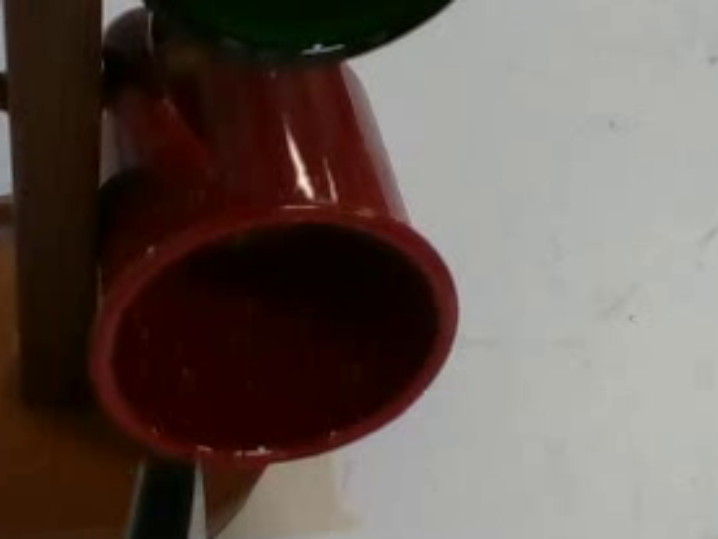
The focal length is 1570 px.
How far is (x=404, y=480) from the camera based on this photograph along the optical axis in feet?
1.636

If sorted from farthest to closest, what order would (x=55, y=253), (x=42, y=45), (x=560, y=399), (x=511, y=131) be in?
(x=511, y=131) > (x=560, y=399) > (x=55, y=253) > (x=42, y=45)

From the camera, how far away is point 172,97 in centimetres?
38.9

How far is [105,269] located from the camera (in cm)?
41.6

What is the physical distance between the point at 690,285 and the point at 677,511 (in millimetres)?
96

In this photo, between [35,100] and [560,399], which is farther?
[560,399]

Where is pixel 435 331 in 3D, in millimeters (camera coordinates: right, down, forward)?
(21, 17, 426)

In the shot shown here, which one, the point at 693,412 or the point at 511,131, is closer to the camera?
the point at 693,412

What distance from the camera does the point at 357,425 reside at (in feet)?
1.480

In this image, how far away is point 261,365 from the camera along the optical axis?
47.0 cm

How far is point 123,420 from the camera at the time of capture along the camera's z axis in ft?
1.401

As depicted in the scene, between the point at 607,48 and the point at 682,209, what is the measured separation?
9.0 cm

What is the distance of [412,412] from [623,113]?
0.570 feet

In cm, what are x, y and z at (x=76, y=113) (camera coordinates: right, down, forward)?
(-7.0, -3.9, 38.7)

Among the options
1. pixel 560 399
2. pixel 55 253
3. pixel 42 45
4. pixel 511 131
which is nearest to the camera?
pixel 42 45

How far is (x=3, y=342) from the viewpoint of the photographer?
495 mm

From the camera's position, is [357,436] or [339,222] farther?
[357,436]

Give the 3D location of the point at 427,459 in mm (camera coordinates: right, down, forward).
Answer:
(22, 61, 505)

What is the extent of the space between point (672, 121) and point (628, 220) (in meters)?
0.059

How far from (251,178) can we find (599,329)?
19.3 cm

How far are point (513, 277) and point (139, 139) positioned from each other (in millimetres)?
204

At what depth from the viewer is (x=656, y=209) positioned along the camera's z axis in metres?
0.589

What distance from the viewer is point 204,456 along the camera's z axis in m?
0.443
